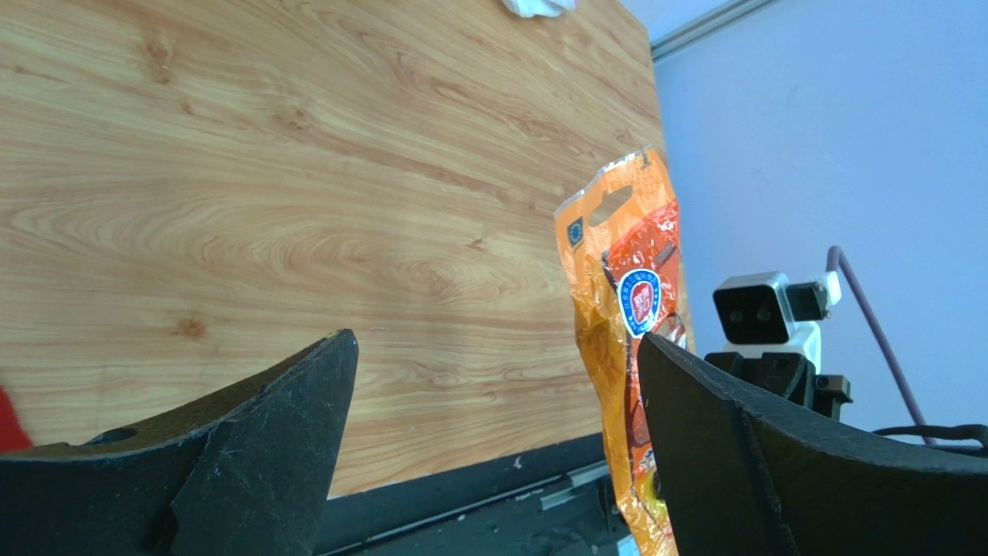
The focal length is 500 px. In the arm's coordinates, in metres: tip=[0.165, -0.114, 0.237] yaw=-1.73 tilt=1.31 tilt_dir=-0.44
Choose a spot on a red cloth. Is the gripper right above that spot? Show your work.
Red cloth: at (11, 429)
Spot straight below the gripper: (221, 394)
Offset right in the image: about -0.089 m
Offset up in the image: about -0.023 m
Image right, in the arm's axes = (cos(yaw), sin(yaw)) = (cos(-1.73), sin(-1.73)) = (-0.159, -0.987)
Image up, in the arm's axes = (-sin(yaw), cos(yaw)) = (0.987, -0.159)
Move = offset right * image right + offset up * image up = -0.089 * (-0.159, -0.987) + (-0.023) * (0.987, -0.159) = (-0.009, 0.091) m
New position = tip + move = (0.165, -0.114) + (-0.009, 0.091) = (0.156, -0.023) m
Length of the move = sqrt((-0.009)^2 + 0.091^2) = 0.091 m
Lined up (within 0.02 m)? 0.091 >= 0.02, so no
